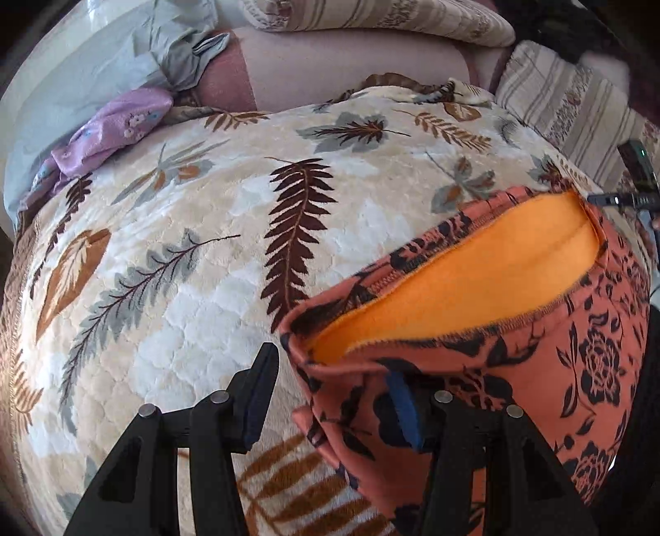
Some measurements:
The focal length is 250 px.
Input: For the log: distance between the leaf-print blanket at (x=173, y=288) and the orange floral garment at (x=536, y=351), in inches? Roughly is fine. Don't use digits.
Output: eleven inches
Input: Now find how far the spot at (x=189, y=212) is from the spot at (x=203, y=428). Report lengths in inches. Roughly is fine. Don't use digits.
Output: eight inches
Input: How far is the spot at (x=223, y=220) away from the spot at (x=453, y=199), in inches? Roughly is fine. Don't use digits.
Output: nine inches
